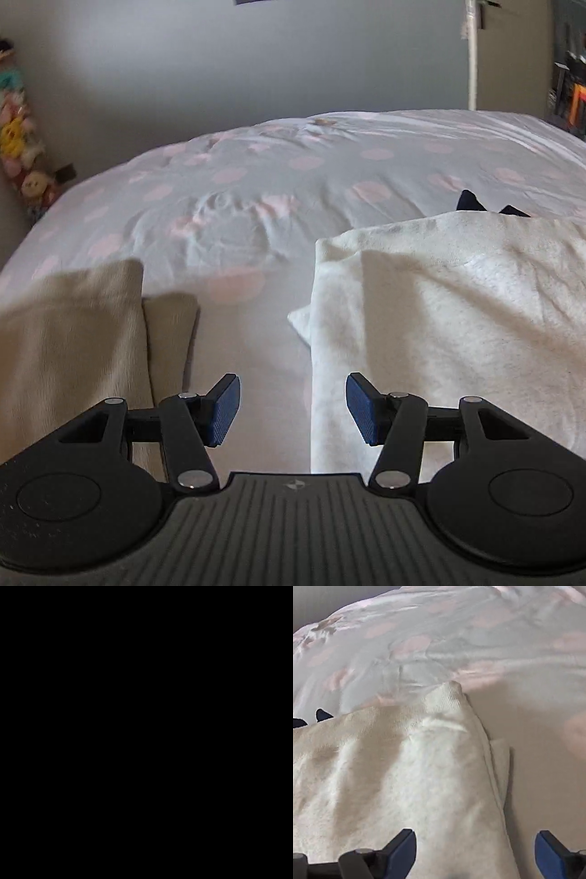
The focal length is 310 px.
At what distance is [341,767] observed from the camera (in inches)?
12.78

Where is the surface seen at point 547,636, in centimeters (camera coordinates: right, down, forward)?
(15.4, -14.3, 42.9)

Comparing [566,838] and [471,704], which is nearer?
[566,838]

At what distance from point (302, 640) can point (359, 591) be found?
0.89 m

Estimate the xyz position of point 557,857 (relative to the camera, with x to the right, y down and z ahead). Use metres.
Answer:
(0.038, 0.040, 0.091)

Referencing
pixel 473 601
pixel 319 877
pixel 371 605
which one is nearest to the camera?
pixel 319 877

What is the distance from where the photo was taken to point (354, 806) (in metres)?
0.28

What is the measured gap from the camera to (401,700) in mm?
426

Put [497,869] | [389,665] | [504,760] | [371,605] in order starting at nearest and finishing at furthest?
[497,869] < [504,760] < [389,665] < [371,605]

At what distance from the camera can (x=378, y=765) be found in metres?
0.31

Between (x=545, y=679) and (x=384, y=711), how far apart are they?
0.19 m

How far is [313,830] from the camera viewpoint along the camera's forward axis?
0.28 m

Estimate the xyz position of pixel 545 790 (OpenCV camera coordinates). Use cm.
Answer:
(8.9, 4.9, 25.3)

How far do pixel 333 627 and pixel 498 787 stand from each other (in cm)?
78.6

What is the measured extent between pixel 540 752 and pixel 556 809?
0.06 metres

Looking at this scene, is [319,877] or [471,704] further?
[471,704]

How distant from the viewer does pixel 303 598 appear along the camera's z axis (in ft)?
5.25

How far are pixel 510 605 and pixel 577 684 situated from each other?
0.29 meters

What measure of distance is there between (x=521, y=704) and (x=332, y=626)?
2.402ft

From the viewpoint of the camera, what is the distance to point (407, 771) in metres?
0.29

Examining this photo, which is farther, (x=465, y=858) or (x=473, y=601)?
(x=473, y=601)

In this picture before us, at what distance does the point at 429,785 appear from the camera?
0.876 ft

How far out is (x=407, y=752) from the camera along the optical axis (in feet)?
1.01
